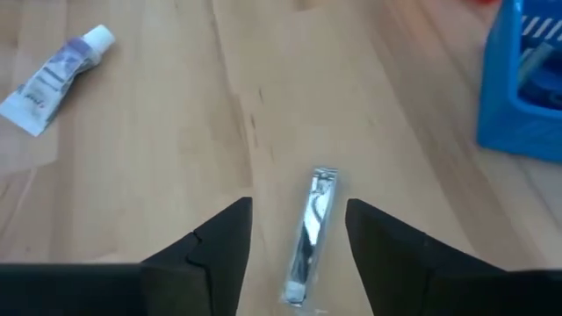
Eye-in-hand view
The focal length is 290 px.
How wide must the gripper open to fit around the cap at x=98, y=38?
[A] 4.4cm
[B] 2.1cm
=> [B]
